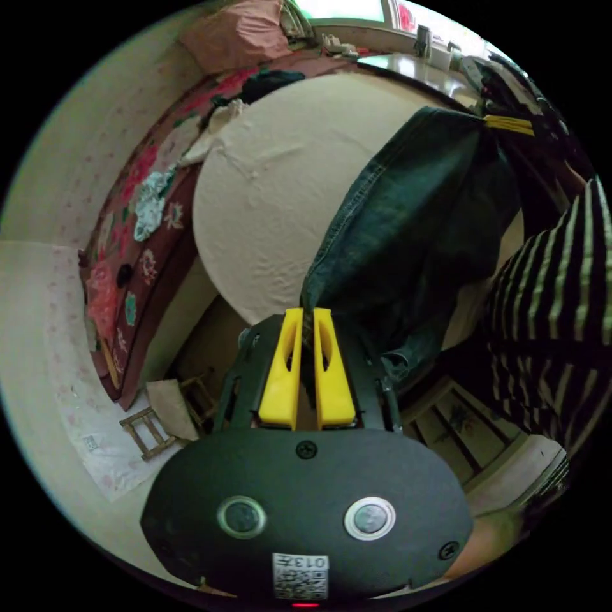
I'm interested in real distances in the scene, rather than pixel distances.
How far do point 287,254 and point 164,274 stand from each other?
2.453 feet

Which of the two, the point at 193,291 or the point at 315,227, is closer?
the point at 315,227

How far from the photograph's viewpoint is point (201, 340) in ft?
5.453

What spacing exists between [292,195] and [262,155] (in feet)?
0.754

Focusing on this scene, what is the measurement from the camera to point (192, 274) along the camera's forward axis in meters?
0.917

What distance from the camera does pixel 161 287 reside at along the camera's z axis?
77.8 cm

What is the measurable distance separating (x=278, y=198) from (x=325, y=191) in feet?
0.446

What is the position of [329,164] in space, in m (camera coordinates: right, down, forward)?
(0.062, -0.428, 0.412)

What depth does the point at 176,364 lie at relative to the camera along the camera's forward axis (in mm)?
1804

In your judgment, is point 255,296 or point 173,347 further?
point 173,347

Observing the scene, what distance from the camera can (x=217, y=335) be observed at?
63.58 inches

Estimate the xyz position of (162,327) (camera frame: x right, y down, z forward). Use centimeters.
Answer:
(-103.4, 10.6, 101.4)

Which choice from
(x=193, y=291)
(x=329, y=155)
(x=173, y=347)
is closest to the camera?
(x=329, y=155)

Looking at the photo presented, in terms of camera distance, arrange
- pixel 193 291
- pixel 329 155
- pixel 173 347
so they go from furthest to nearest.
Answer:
pixel 173 347 → pixel 193 291 → pixel 329 155

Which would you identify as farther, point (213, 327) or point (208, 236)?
point (213, 327)

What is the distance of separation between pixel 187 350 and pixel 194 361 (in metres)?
0.145

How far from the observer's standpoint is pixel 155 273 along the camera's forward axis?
71.9 cm

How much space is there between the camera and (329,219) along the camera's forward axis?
16.78 inches

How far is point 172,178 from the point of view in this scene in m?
0.671

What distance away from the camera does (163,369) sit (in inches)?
58.66

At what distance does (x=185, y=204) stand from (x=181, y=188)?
5.48 inches

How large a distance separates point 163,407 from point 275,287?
1.553 m

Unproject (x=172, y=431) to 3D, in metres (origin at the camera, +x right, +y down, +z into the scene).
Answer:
(-1.214, 1.068, 1.095)
